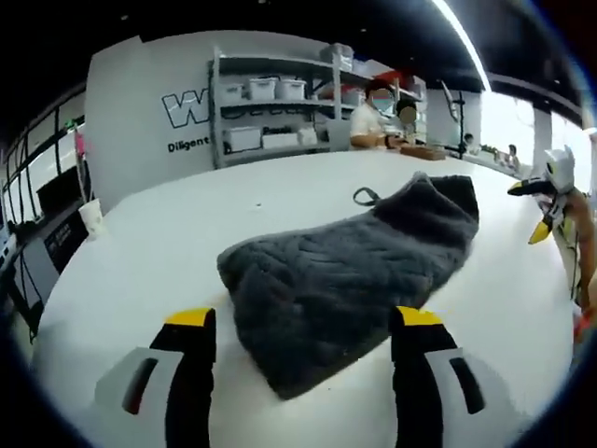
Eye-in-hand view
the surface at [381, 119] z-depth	1.42 m
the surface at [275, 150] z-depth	2.22 m
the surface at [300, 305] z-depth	0.12 m
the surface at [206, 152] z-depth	2.22 m
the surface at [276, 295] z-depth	0.13 m
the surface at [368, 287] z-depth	0.14 m
